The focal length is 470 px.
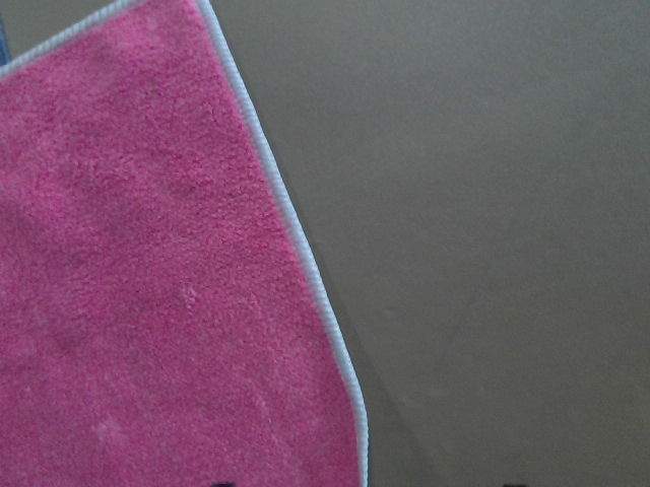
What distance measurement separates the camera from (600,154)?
6.74 inches

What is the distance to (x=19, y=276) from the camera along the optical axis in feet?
0.721

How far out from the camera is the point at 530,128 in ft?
0.578

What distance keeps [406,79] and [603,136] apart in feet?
0.248

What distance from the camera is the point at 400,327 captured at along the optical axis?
18.6cm

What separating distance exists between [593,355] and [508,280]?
4.0cm

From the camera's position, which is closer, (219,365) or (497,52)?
(497,52)

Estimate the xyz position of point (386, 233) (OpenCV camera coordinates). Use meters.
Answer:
(0.024, -0.003, 0.188)

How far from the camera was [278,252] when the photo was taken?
19.5 cm

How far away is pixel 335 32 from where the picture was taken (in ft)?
0.630

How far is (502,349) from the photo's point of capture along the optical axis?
0.179m

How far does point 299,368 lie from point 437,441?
61 millimetres

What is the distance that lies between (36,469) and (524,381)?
0.723 feet

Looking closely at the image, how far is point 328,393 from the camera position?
0.627 feet

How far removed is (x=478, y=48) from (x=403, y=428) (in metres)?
0.151

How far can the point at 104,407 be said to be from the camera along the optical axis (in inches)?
8.28

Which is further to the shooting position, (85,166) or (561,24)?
(85,166)

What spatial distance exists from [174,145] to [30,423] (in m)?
0.146

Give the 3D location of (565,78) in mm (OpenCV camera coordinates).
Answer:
(88, -61, 174)

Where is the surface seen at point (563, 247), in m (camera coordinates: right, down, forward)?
(0.088, 0.002, 0.174)

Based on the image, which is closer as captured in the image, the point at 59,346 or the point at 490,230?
the point at 490,230
